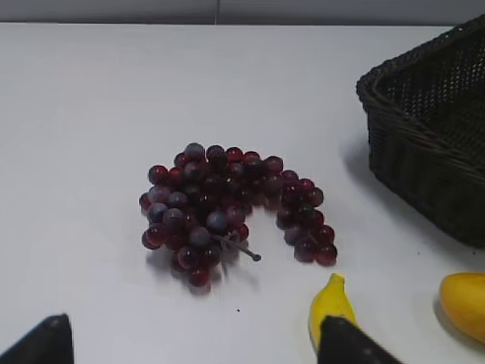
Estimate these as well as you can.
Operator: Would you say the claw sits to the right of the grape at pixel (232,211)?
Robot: no
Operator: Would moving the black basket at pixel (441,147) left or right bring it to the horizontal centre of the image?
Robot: left
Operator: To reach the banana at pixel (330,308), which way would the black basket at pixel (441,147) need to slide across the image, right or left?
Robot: left
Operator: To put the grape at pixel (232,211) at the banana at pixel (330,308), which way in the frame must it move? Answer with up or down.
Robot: down
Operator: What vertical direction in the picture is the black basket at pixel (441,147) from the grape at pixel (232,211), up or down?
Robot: up
